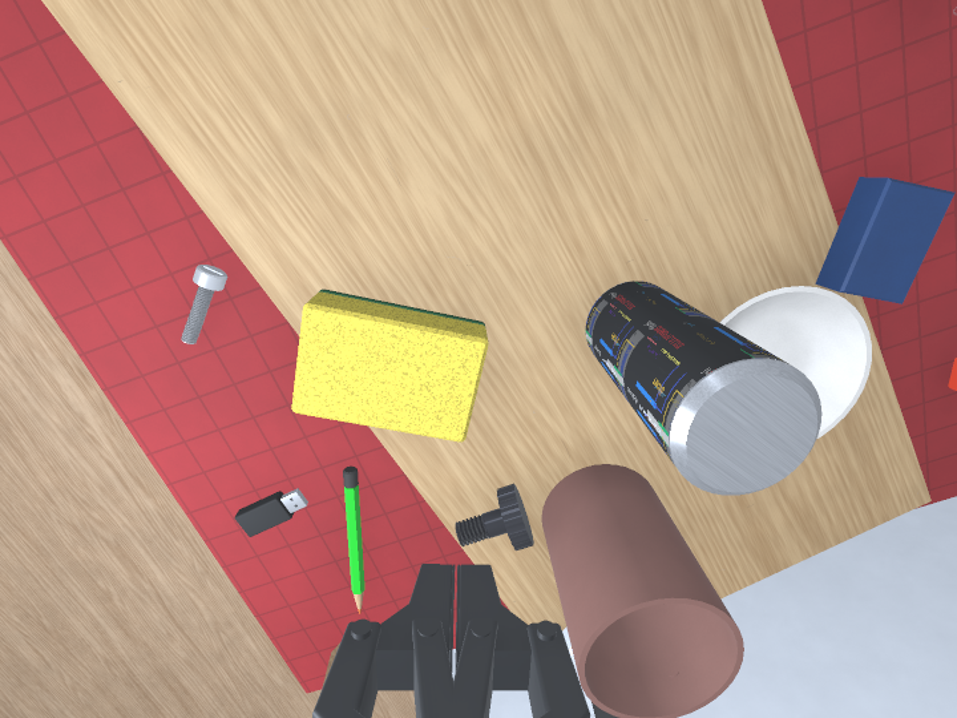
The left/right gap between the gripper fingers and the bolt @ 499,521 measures 2 centimetres right.
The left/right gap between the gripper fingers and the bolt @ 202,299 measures 14 centimetres left.
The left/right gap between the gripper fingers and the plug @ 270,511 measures 12 centimetres left.
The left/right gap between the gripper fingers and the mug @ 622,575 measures 8 centimetres right.
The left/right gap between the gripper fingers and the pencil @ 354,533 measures 7 centimetres left.
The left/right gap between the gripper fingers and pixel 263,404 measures 12 centimetres left.
